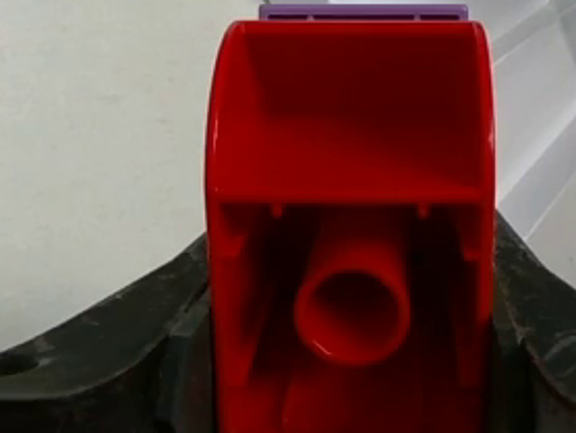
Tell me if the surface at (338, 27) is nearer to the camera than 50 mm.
No
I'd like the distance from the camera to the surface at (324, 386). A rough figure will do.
109 mm
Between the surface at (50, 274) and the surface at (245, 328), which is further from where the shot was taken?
The surface at (50, 274)
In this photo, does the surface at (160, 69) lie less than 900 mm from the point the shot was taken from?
Yes
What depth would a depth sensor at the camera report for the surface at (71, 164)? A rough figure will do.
327 mm
